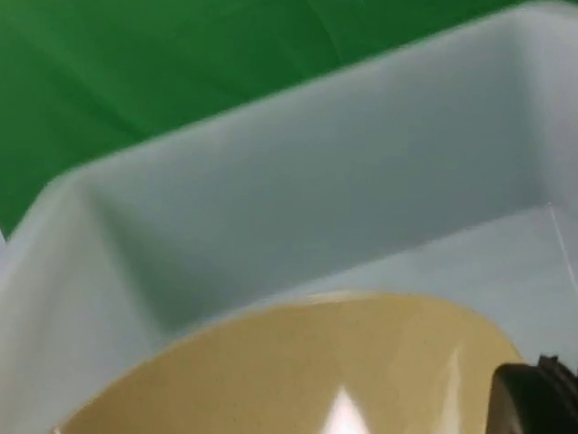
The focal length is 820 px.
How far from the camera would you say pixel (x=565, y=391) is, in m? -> Somewhere near 0.107 meters.
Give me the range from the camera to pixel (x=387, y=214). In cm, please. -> Its depth is about 66.2 centimeters.
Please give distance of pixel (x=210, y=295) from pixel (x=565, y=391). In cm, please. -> That's roughly 59.0 centimeters.
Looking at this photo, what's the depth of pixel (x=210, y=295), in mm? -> 686 millimeters or so.
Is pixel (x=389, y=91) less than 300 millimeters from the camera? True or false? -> False
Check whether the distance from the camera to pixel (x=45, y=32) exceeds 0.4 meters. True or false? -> True
